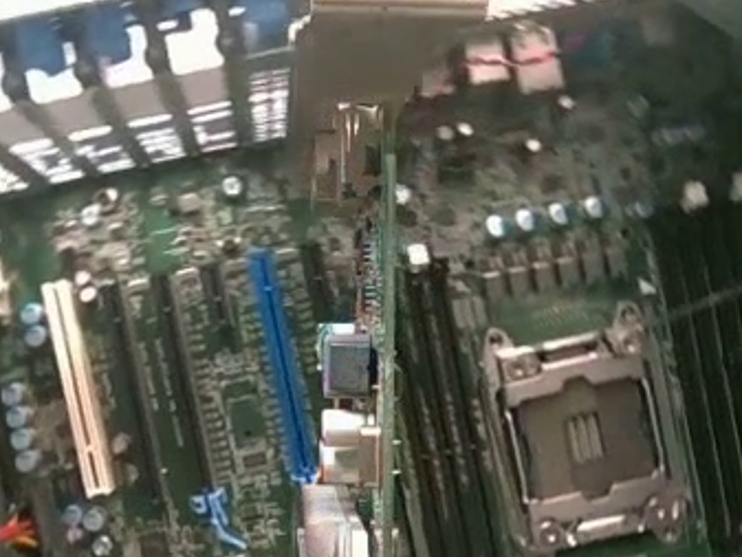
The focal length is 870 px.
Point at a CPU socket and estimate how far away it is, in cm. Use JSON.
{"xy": [580, 403], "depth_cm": 35.5}
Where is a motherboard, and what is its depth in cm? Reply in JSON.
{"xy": [610, 542], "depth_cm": 36.0}
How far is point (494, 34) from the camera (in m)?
0.33
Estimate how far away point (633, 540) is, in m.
0.36
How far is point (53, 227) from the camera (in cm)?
35.2
